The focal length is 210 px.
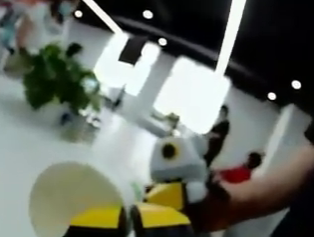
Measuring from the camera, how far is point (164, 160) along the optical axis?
30.3 cm

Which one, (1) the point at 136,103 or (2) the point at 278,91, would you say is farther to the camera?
(1) the point at 136,103

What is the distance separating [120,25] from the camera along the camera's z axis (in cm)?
575.4

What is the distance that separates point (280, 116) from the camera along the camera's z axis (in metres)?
4.855

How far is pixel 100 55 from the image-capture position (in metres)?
5.858

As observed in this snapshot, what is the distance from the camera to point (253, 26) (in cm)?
310.0

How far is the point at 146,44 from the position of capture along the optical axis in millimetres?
2139

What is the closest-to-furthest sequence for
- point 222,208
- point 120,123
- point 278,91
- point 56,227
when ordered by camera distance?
point 56,227 → point 222,208 → point 120,123 → point 278,91

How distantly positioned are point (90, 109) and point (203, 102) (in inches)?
193.60

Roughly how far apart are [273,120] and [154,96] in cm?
333.5

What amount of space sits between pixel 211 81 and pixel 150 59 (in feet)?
5.870

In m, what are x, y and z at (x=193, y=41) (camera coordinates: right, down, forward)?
(0.890, -1.745, 4.636)

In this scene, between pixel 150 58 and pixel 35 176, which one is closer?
pixel 35 176

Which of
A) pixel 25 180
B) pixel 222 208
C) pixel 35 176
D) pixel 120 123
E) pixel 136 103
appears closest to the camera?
pixel 222 208

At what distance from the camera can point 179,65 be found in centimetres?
567.0

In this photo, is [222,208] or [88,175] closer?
[88,175]

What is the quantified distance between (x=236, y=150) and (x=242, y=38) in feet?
9.091

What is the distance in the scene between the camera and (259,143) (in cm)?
506.5

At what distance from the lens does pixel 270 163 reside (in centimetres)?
418.1

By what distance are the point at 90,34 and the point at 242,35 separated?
4.505m

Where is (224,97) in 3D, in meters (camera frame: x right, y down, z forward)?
(1.793, -0.534, 5.376)

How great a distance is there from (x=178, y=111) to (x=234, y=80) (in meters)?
1.757

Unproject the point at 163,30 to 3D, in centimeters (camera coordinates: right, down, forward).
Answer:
(19.1, -207.3, 476.2)
